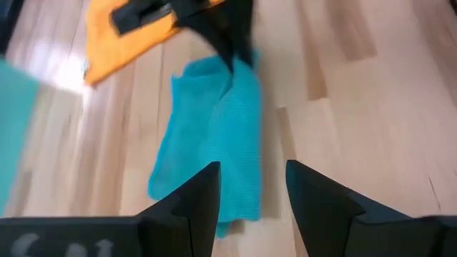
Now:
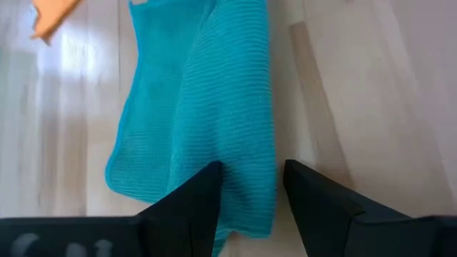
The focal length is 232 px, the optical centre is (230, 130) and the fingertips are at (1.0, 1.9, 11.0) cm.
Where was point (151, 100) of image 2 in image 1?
[182, 139]
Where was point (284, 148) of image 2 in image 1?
[269, 180]
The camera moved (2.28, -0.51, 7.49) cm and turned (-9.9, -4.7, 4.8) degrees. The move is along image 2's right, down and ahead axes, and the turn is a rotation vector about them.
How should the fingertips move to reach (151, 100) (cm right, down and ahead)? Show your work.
Same point in image 1: (182, 139)
Lens distortion: small
Without the rotation = (182, 139) rotated by (9.9, 4.7, -4.8) degrees = (201, 102)
Disparity in x = 201 - 151 = 50 px
Pixels from centre = 201 - 230 = -29 px
Depth = (focal length × move right - pixels from centre × move ahead) / disparity = (232 × 2.28 - (-29) × 7.49) / 50 = (528.96 - (-217.21)) / 50 = 746.17 / 50 = 14.9 cm
Right of the camera = (x - centre x) × depth / focal length = (151 - 230) × 14.9 / 232 = -5.1 cm
Down from the camera = (y - centre y) × depth / focal length = (100 - 130) × 14.9 / 232 = -1.9 cm
From the fingertips = (right, down, depth) - fingertips = (-5.1, -1.9, 14.9) - (1.0, 1.9, 11.0) = (-6.1, -3.8, 3.9) cm
Between the fingers? no
